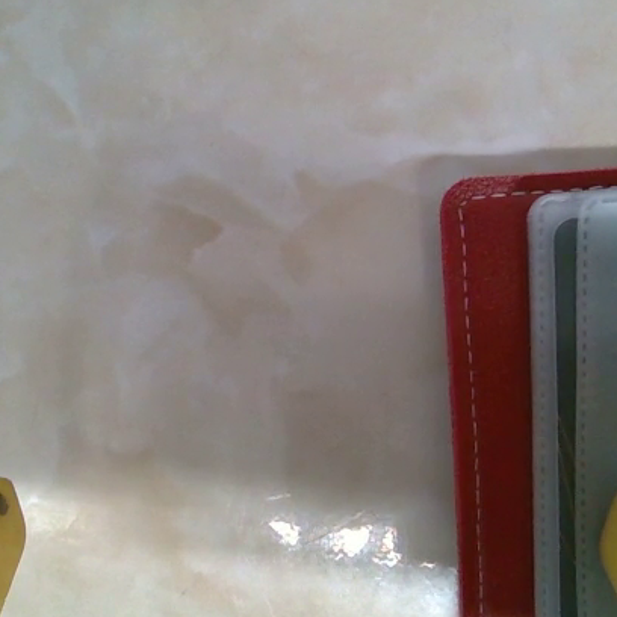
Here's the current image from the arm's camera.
Left or right: which way must the jaws travel to line up with the red leather? Answer: Right.
How far does the hand need to go straight ahead to be even with the red leather? Answer: 26 mm.
